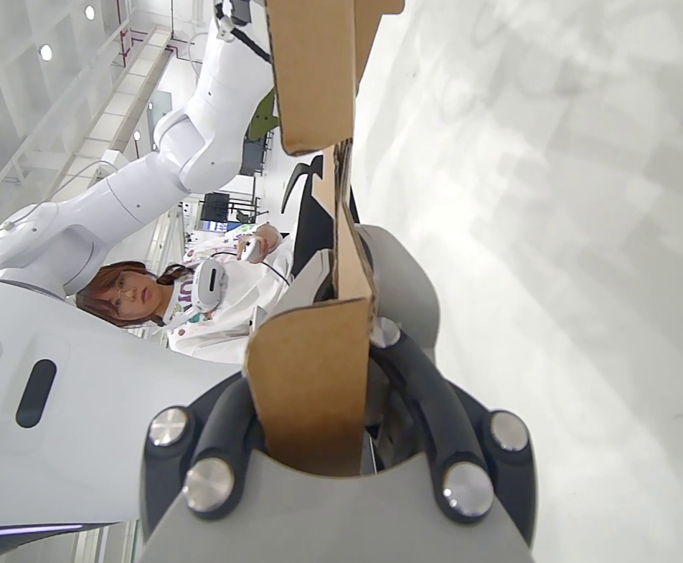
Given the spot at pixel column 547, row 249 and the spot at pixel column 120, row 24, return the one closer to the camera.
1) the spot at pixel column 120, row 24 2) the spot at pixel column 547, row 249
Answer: 2
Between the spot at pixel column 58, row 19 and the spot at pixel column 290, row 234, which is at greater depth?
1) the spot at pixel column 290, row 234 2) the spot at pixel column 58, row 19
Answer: 2
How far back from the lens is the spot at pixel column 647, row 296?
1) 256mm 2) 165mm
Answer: 2
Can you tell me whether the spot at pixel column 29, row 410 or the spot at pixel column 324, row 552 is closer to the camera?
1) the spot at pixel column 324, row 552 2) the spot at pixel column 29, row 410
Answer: 1
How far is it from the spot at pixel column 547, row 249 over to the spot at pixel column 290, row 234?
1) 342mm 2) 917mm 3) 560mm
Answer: 2
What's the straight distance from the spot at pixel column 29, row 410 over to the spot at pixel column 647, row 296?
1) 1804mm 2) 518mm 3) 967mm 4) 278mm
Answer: 2
